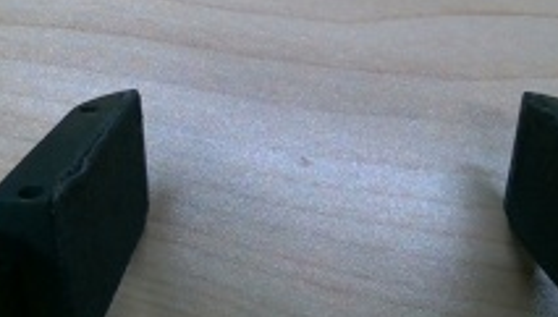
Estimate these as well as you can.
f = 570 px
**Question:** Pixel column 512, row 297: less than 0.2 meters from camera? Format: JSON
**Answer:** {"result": true}

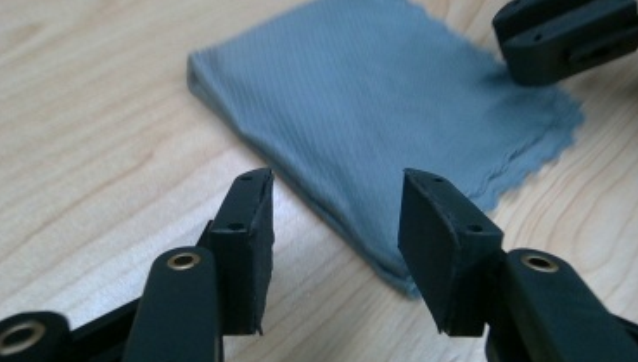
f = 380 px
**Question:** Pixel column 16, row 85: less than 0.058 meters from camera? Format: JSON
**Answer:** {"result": false}

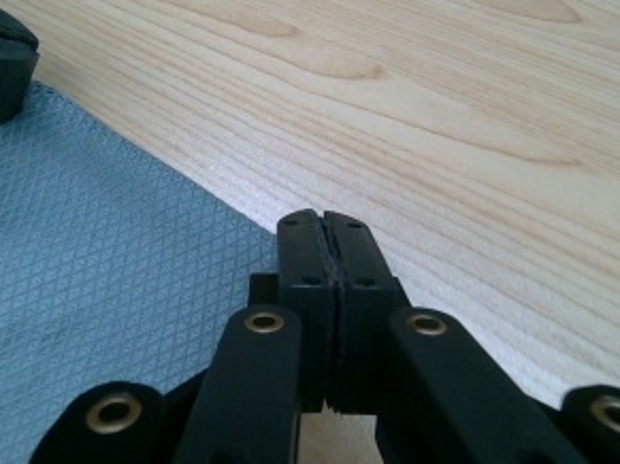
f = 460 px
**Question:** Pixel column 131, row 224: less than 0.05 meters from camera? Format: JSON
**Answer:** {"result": false}

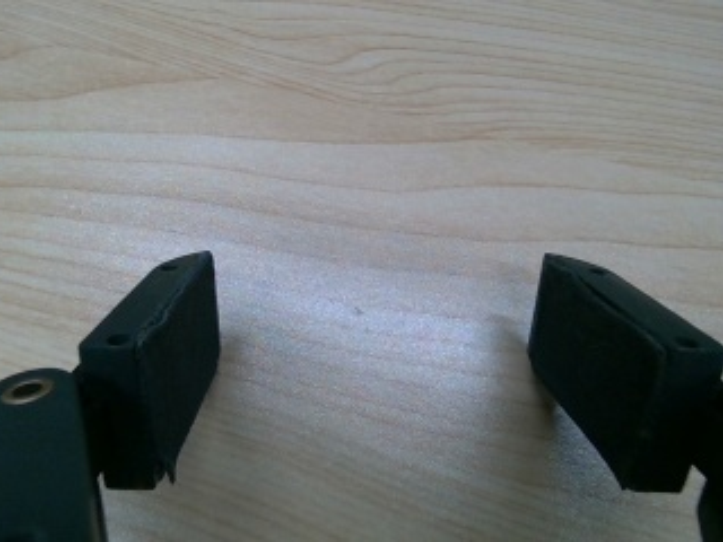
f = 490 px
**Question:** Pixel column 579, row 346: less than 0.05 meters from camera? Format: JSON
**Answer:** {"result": false}

